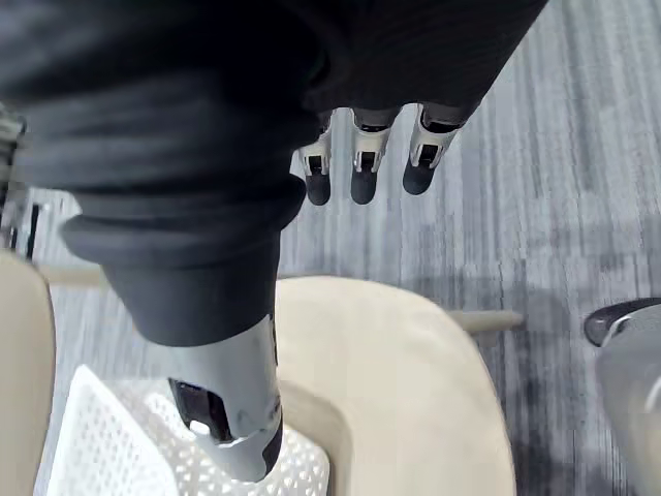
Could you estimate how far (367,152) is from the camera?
16.2cm

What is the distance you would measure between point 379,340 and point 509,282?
443 millimetres

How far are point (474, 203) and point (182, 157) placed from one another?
26.26 inches

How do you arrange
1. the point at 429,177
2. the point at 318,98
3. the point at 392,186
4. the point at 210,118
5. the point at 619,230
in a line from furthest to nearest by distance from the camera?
the point at 392,186
the point at 619,230
the point at 429,177
the point at 318,98
the point at 210,118

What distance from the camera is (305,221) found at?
2.923 ft

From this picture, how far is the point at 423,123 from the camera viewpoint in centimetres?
12.6

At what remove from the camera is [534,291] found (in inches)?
21.36

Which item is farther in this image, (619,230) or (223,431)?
(619,230)

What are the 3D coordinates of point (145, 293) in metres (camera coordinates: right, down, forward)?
(-0.027, 0.005, 0.048)

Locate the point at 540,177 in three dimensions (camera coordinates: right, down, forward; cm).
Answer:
(38.9, -14.6, 55.8)

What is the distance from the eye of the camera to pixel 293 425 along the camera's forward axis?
0.271 m

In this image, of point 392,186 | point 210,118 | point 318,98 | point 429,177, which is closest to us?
point 210,118

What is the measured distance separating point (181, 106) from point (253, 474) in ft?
0.254

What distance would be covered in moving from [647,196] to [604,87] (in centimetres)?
19.9

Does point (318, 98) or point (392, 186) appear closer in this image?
point (318, 98)

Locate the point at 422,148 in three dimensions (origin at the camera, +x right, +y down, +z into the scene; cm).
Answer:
(4.6, -5.1, 14.5)

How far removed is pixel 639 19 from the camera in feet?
1.612

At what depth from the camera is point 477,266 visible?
60.1 centimetres

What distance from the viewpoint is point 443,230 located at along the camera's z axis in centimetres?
64.9

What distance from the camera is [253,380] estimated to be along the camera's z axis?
6.2 centimetres

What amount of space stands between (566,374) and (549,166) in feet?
1.155

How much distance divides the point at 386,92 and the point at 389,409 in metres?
0.224

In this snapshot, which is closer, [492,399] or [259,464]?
[259,464]
